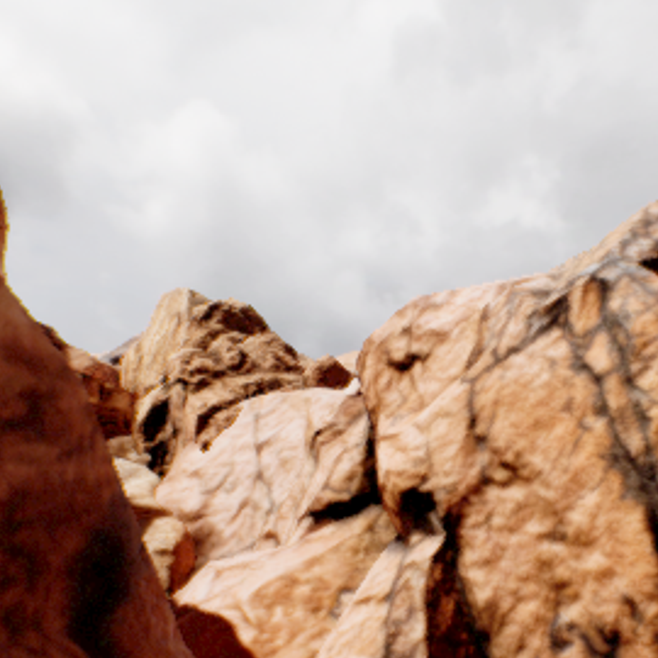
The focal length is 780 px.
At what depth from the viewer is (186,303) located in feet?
221

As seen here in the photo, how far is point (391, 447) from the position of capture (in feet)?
73.0

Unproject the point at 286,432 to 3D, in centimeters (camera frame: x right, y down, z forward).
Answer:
(-212, 592, 4356)

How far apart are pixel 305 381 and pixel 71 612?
47.5 metres

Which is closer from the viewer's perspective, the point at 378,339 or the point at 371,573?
the point at 371,573

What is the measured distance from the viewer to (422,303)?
25373mm

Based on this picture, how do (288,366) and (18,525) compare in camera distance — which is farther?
(288,366)

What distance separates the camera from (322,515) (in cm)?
2571

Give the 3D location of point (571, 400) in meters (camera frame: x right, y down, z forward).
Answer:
(6.11, 1.84, 18.75)

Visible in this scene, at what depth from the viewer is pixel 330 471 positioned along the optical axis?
26.9 m

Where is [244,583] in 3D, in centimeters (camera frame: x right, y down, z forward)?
(-244, 780, 2353)

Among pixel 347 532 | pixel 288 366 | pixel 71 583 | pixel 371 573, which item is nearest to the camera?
pixel 71 583

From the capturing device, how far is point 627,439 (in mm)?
17375

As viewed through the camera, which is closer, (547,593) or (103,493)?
(103,493)

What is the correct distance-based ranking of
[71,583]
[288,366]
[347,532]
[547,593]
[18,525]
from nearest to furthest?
[18,525], [71,583], [547,593], [347,532], [288,366]

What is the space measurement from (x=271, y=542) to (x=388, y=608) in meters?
11.1

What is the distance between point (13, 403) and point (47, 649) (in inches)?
30.7

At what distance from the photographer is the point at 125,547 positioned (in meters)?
2.85

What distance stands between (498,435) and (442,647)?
5559 mm

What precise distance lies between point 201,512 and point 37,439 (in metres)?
42.0

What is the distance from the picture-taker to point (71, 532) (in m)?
2.62

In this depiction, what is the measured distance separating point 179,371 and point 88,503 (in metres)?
49.1

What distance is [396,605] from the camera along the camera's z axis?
18.4 metres
